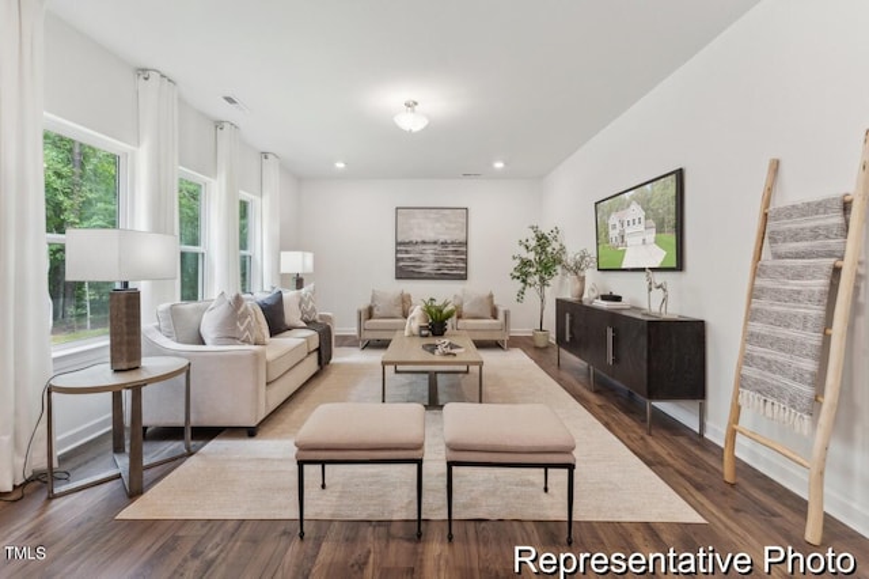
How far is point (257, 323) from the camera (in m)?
3.381
